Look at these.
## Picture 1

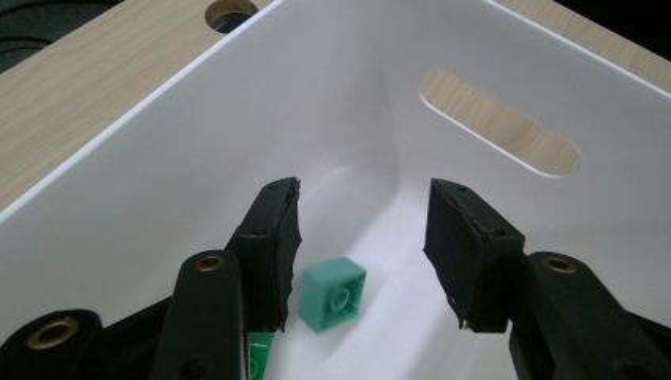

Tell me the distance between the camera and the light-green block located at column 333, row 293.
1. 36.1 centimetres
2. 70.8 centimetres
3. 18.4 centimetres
3

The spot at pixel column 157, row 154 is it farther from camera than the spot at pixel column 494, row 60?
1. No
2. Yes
1

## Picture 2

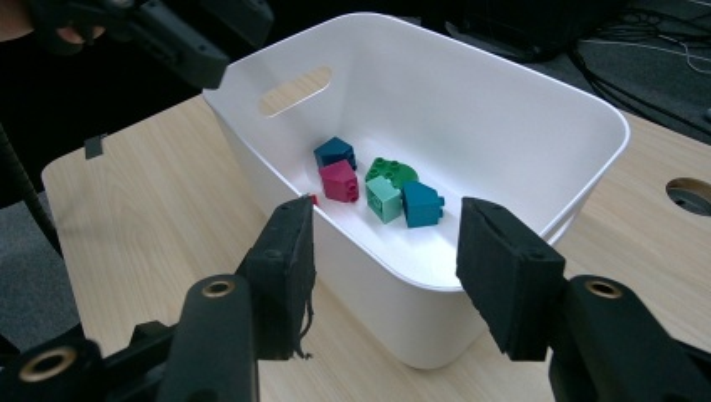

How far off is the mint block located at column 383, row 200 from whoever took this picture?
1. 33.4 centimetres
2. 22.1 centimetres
1

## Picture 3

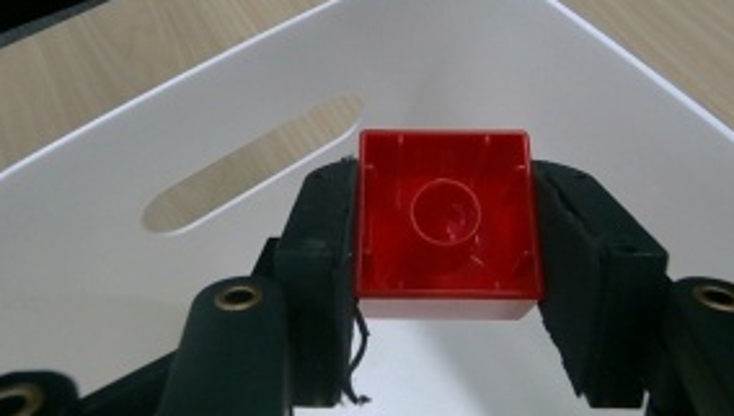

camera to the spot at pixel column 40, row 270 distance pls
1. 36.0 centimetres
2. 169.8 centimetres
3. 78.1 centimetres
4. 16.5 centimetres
4

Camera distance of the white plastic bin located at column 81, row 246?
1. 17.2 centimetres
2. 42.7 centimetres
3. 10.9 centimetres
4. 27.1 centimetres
1

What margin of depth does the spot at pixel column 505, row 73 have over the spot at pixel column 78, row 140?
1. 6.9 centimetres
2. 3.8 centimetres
2

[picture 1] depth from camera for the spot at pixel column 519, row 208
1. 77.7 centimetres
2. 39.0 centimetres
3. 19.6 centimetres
3

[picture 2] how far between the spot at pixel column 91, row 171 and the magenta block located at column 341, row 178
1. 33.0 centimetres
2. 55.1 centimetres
1

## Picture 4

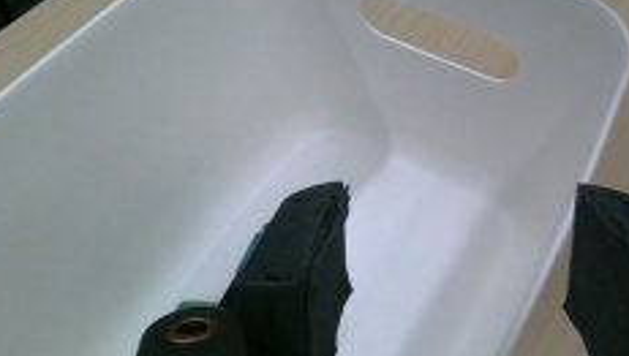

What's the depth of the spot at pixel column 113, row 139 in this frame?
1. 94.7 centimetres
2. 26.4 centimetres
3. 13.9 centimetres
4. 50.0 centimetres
2

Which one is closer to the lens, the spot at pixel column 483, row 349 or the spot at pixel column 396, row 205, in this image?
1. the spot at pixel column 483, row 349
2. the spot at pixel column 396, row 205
1

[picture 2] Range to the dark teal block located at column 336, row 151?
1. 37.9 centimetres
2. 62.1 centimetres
1

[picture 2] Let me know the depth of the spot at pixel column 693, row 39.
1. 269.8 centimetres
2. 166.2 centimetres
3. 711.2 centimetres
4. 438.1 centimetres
2

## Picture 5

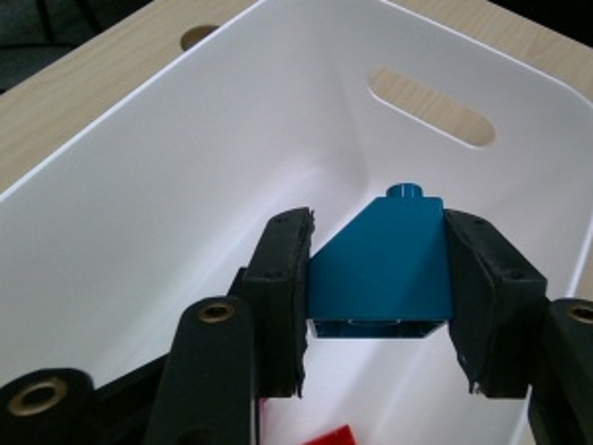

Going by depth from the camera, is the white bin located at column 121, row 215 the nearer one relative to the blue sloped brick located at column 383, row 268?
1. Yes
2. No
2

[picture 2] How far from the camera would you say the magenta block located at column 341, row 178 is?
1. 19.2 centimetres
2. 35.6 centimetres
2

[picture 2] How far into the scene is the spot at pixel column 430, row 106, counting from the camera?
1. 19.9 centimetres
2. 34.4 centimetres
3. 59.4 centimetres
2

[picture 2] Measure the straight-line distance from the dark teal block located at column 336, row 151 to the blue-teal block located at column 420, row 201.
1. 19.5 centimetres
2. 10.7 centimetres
2

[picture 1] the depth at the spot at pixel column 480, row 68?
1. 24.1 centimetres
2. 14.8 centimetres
2

